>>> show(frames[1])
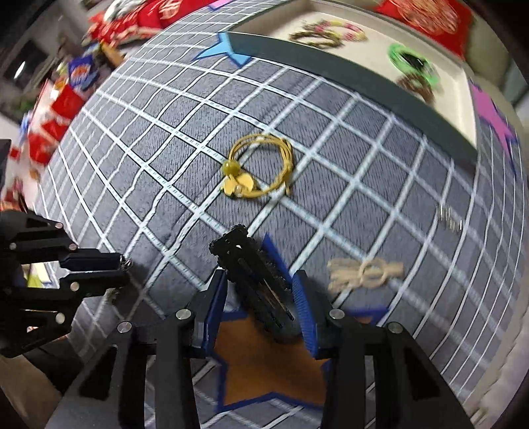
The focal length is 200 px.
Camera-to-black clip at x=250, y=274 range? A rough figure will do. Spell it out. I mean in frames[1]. One hundred twenty-four millimetres
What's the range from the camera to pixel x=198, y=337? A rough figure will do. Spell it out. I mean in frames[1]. Sixty-seven millimetres
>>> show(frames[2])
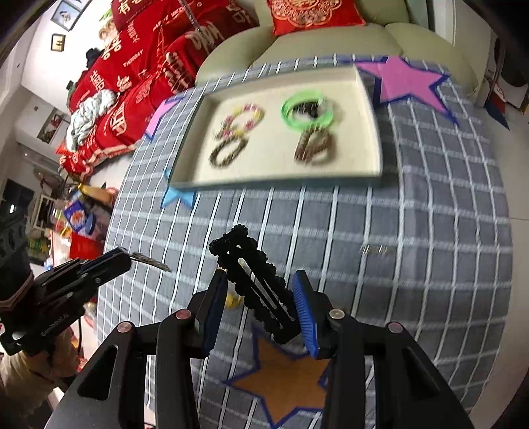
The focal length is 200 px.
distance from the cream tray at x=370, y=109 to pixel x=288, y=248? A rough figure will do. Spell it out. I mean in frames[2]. Two hundred millimetres
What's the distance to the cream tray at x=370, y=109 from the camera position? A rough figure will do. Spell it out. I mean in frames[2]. One hundred ninety-two millimetres
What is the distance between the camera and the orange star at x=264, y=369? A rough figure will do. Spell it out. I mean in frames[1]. One hundred twenty-five millimetres
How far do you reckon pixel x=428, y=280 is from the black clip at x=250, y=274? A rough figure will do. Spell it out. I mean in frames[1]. One hundred forty-one millimetres
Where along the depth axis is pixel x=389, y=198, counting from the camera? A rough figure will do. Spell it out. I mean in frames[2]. One hundred ninety millimetres
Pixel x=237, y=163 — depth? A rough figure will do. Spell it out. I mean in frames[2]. Two hundred eighty-one millimetres
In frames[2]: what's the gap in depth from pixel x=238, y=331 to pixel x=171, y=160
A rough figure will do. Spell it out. One hundred forty-four millimetres
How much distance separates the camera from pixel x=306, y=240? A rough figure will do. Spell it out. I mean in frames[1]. One hundred thirty-seven millimetres
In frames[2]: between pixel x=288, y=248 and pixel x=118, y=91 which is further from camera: Pixel x=118, y=91
